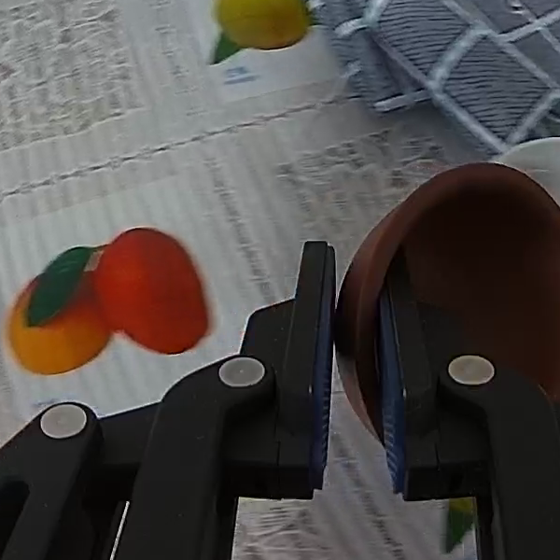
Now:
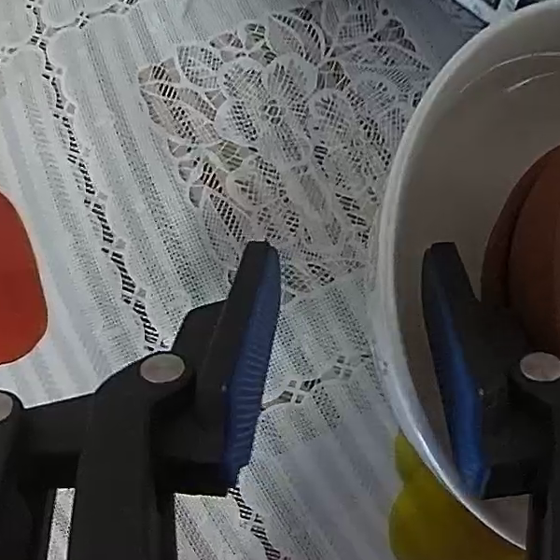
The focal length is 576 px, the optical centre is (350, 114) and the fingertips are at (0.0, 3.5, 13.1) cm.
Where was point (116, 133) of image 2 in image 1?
[262, 207]
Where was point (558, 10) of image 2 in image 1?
[539, 148]
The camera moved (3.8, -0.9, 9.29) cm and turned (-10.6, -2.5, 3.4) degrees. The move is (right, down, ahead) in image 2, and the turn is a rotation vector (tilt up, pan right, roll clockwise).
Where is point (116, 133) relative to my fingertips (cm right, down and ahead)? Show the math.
Match in image 1: (262, 207)
Lens distortion: significant, but it mostly cancels in the depth
With the camera's turn undone = (262, 207) rotated by (10.6, 2.5, -3.4) degrees = (291, 104)
Disparity in x = 291 - 116 = 175 px
Pixels from centre = 291 - 350 = -59 px
Depth = (focal length · move right - pixels from centre · move ahead) / disparity = (576 · 3.8 - (-59) · 9.29) / 175 = (2188.8 - (-548.11)) / 175 = 2736.91 / 175 = 15.6 cm
Right of the camera ≈ -6.8 cm
Down from the camera ≈ 0.6 cm
Offset = (right, down, depth) - fingertips = (-6.8, 0.6, 15.6) - (0.0, 3.5, 13.1) = (-6.8, -2.9, 2.5) cm
Is that point where the fingertips would close? no
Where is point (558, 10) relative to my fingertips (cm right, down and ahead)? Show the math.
Match in image 1: (539, 148)
Lens distortion: too large to triangulate
Estimated depth ≈ 11.6 cm
Right of the camera ≈ 4.4 cm
Down from the camera ≈ -2.2 cm
Offset = (right, down, depth) - fingertips = (4.4, -2.2, 11.6) - (0.0, 3.5, 13.1) = (4.4, -5.7, -1.5) cm
Is that point where the fingertips would close? no
